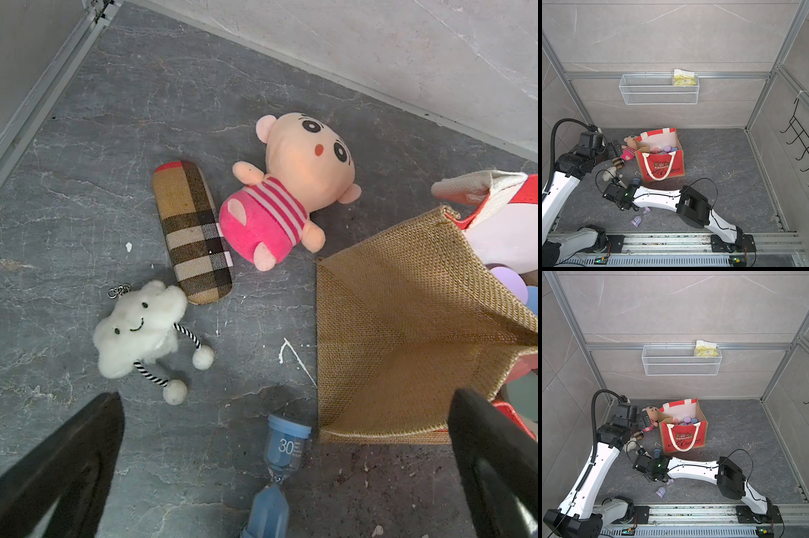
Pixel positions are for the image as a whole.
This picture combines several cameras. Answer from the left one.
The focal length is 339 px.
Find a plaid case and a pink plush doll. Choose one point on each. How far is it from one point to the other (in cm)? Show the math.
Plaid case: pixel (193, 233), depth ≈ 36.8 cm
Pink plush doll: pixel (290, 185), depth ≈ 37.2 cm
Gap across the image ≈ 11.6 cm
Depth gap = 37.2 − 36.8 = 0.4 cm
Distance = √(gap across the image² + depth gap²) = √(11.6² + 0.4²) = 11.6 cm
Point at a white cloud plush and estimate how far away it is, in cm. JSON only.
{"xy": [139, 329], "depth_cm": 32.1}
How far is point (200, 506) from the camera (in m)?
0.318
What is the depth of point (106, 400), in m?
0.091
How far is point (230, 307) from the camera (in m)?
0.385
